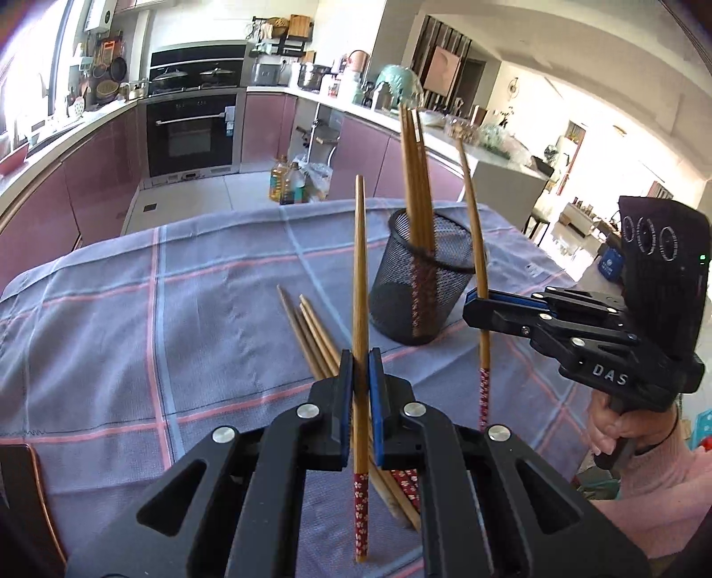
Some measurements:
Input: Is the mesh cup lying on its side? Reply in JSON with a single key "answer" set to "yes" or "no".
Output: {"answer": "no"}
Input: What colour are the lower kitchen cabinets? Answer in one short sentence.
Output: The lower kitchen cabinets are purple.
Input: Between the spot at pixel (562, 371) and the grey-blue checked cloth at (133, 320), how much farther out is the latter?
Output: 8.1 centimeters.
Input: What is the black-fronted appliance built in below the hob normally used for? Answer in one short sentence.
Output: It is normally used for baking or roasting food.
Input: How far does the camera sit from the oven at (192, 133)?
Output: 158.0 centimeters.
